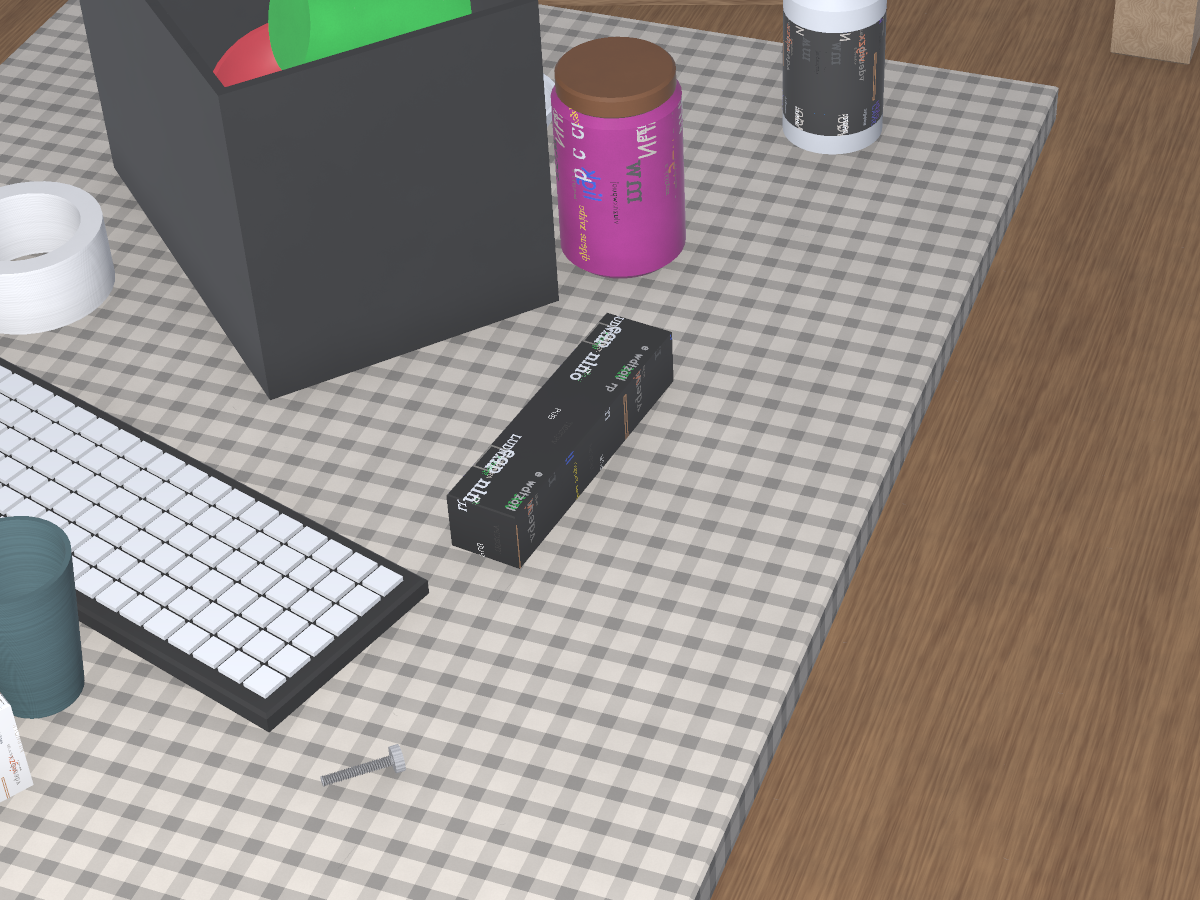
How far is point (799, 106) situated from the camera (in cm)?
167.3

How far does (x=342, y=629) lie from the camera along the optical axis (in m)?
1.327

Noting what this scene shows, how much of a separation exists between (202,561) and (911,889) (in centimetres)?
103.7

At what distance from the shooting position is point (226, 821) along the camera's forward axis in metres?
1.247

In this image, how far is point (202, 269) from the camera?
5.116 feet

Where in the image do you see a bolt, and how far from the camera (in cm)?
[369,766], 126.0 cm

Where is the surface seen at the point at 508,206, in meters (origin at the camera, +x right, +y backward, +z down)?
(-0.057, -1.508, -0.151)

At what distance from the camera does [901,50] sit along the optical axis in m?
3.315

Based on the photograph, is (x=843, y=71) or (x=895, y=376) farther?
(x=843, y=71)

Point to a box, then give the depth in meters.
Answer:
[560, 440], 1.404 meters

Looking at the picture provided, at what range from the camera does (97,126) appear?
1757mm

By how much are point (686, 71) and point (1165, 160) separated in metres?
1.465

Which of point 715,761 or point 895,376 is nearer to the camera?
point 715,761

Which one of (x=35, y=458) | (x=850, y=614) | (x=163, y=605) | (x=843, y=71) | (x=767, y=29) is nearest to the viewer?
(x=163, y=605)

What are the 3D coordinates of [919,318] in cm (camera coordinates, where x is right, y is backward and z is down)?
(20.2, -154.1, -8.3)

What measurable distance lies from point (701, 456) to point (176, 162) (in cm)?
38.0

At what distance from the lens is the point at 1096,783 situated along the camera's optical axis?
7.554 feet

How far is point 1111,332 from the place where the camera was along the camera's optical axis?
2.824 meters

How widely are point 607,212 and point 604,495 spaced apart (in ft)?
0.705
